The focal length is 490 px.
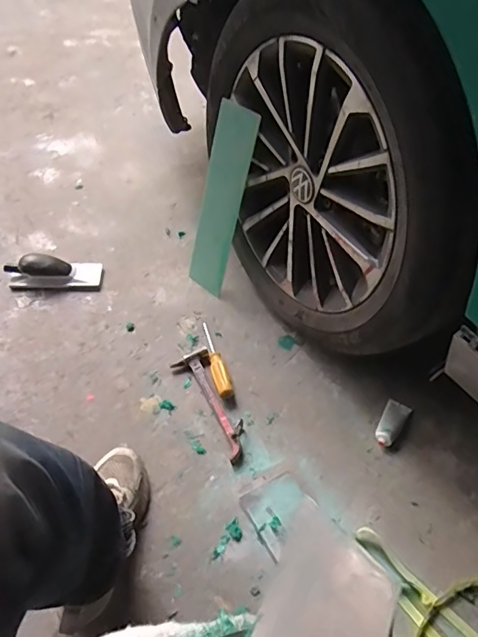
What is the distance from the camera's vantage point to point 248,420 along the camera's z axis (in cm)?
89.5

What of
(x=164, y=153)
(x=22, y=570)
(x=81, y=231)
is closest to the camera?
(x=22, y=570)

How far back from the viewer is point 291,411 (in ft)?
3.000

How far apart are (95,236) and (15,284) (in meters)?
0.234

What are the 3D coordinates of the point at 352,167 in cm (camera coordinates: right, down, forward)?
(16.7, -22.3, 72.8)

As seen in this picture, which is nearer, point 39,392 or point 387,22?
point 387,22

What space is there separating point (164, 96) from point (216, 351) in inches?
23.70

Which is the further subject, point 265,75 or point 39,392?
point 39,392

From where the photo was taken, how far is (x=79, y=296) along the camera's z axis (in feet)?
3.540

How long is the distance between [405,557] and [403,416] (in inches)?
9.83

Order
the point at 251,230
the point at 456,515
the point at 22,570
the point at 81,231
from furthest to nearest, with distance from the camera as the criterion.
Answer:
the point at 81,231, the point at 251,230, the point at 456,515, the point at 22,570

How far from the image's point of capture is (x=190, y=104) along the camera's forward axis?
1.459m

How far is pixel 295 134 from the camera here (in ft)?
2.660

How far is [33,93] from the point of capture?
5.394 feet

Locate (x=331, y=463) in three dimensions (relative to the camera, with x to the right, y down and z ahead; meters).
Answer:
(0.158, 0.249, 0.848)

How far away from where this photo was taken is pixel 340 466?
846 mm

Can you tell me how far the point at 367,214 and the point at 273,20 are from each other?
1.039 ft

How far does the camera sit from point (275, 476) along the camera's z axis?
0.826 metres

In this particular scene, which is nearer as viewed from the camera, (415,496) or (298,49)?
(298,49)

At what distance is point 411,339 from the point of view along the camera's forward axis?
2.592ft

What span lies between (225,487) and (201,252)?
0.517 metres

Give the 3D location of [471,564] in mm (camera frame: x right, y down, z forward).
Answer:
(353, 374, 749)

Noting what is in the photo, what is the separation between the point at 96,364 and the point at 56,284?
0.227 meters
